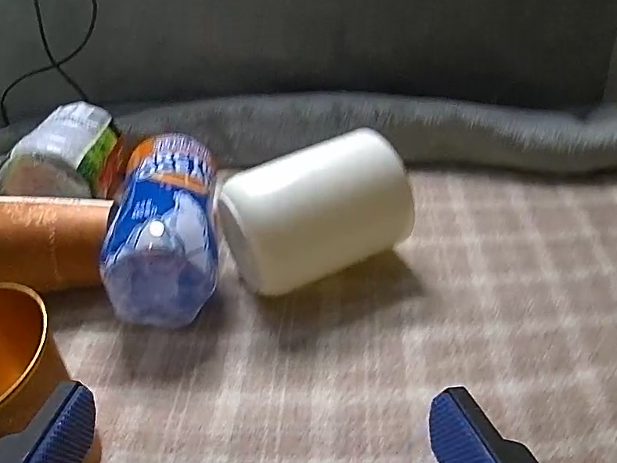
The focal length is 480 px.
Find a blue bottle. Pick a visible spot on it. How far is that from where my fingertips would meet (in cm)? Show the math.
Where the fingertips would meet: pixel (261, 394), depth ~ 12.9 cm
Blue bottle: pixel (157, 258), depth ~ 24.2 cm
Ahead = object depth - fingertip depth = 24.2 - 12.9 = 11.3 cm
Right of the fingertips ~ -5.2 cm
Down from the fingertips ~ -3.8 cm
Straight-line distance = sqrt(ahead**2 + right**2 + down**2) = sqrt(11.3**2 + (-5.2)**2 + (-3.8)**2) = 13.0 cm
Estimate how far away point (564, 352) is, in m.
0.22
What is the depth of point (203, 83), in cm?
40.5
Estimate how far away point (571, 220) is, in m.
0.30
